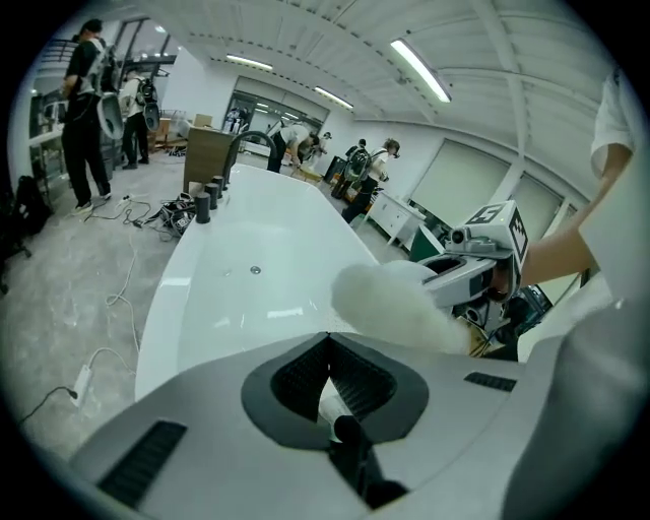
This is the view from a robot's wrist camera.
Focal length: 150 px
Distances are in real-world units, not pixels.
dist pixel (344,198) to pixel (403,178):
1.67 meters
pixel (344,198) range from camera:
4.20 meters
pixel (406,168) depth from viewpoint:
3.27 meters
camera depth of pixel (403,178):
3.34 meters
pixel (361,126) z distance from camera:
4.64 meters
